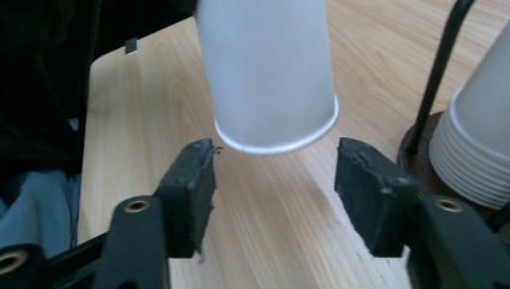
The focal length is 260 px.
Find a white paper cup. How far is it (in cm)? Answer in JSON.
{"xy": [265, 42], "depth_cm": 10.8}
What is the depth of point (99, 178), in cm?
27.2
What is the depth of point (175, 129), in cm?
29.1
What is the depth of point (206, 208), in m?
0.087
